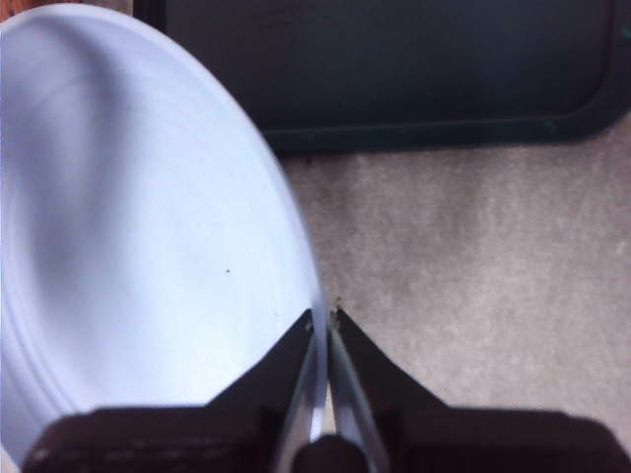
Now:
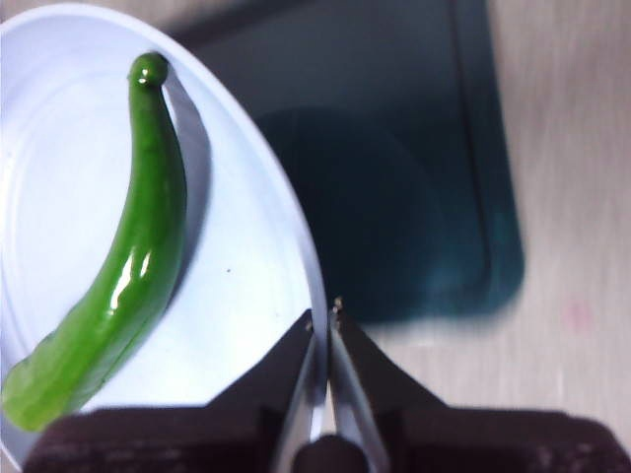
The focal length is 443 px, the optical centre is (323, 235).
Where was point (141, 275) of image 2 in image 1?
out of view
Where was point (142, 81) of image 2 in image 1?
out of view
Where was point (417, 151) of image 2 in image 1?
out of view
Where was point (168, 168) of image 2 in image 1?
out of view
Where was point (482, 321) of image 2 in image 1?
[578, 146]
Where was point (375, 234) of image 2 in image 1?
[481, 46]
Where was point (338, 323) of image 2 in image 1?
on the gripper
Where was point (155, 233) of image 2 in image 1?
out of view
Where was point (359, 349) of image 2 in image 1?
on the gripper
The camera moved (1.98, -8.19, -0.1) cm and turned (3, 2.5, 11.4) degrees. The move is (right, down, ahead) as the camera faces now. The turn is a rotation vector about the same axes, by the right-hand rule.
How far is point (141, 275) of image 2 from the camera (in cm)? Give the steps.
In image 1: out of view, so can't triangulate
Depth by eye: about 14.7 cm
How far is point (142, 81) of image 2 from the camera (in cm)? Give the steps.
In image 1: out of view, so can't triangulate
Depth by eye: about 13.8 cm
